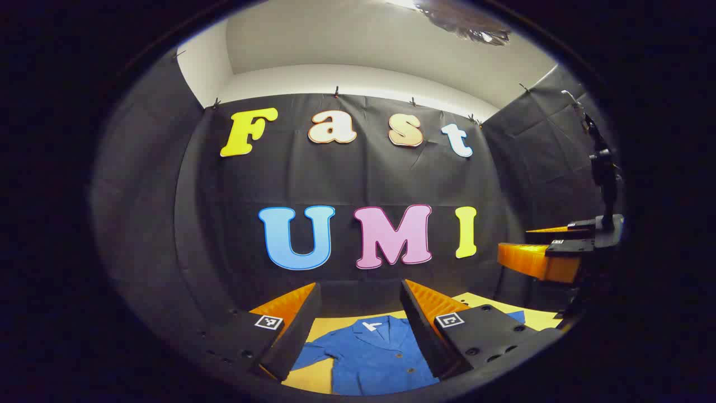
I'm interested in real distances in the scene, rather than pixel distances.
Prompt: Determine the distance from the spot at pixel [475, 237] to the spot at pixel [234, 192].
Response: about 107.3cm

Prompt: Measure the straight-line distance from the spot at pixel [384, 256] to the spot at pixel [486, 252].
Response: about 49.2cm

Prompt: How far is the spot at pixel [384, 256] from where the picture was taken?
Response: about 65.8cm

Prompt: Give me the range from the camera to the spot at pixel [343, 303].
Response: about 63.9cm

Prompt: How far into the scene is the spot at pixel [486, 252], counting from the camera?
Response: about 64.6cm

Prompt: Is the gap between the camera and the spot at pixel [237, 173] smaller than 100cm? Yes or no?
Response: yes

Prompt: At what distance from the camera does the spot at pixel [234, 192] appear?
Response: about 61.0cm

